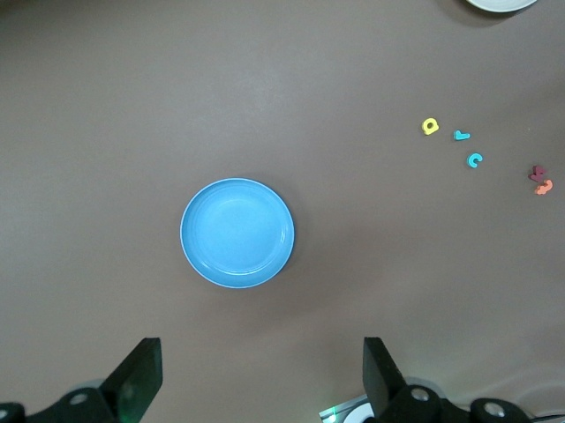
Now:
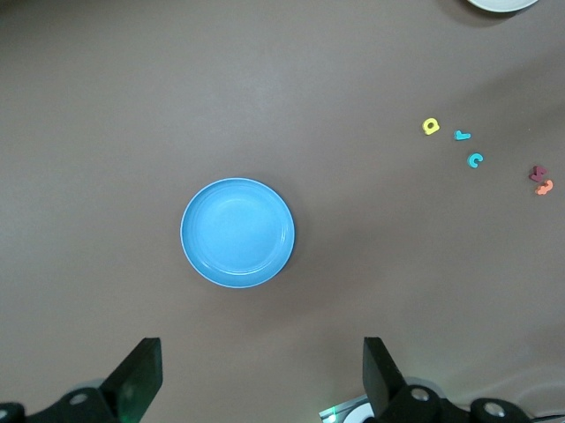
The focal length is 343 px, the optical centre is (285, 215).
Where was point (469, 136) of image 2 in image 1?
[468, 136]
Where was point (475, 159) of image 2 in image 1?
[474, 159]
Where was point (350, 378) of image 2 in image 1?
[350, 378]
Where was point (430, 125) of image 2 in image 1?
[429, 125]
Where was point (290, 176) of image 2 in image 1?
[290, 176]
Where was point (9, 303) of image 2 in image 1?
[9, 304]
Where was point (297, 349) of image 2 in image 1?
[297, 349]
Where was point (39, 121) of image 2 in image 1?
[39, 122]
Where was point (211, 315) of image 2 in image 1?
[211, 315]
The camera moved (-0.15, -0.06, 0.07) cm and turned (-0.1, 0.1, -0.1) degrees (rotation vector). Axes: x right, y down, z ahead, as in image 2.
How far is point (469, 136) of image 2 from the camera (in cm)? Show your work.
Match in image 1: (468, 136)
Lens distortion: small
Without the rotation = (468, 136) rotated by (0.1, -0.1, 0.1) degrees = (467, 136)
Parallax in x = 467 − 469 = -2 px, too small to triangulate
Depth by eye ≈ 59.8 cm
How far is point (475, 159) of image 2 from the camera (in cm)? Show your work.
Match in image 1: (474, 159)
Lens distortion: small
Without the rotation = (474, 159) rotated by (0.1, -0.1, 0.1) degrees = (473, 159)
Parallax in x = 473 − 475 = -2 px, too small to triangulate
Depth by eye ≈ 60.7 cm
